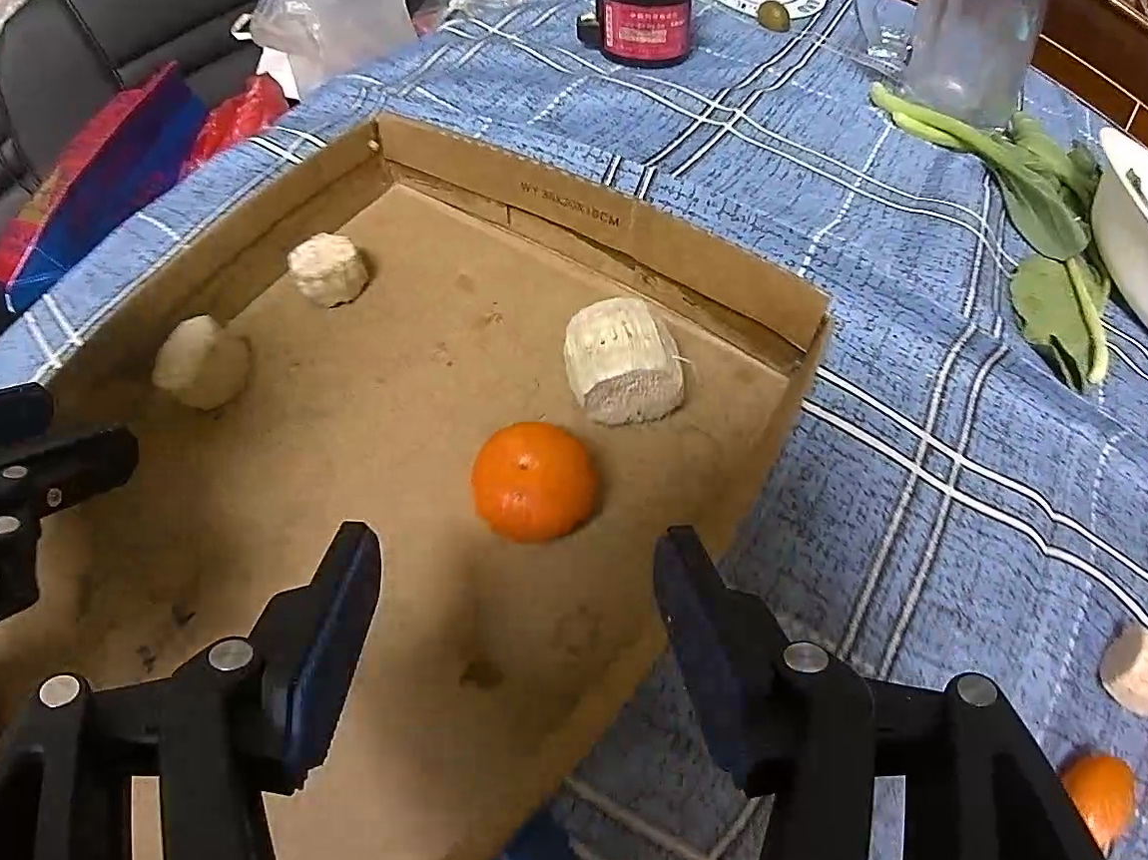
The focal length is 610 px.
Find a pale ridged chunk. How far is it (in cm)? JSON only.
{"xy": [621, 362], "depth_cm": 17.0}
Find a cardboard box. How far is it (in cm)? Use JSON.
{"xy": [725, 254], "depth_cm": 18.2}
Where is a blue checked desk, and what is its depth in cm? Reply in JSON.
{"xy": [874, 189], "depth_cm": 25.3}
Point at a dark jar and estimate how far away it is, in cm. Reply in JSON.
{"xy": [645, 5], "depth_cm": 29.4}
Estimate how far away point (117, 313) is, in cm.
19.7
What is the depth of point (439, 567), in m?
0.169
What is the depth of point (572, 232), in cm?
22.6
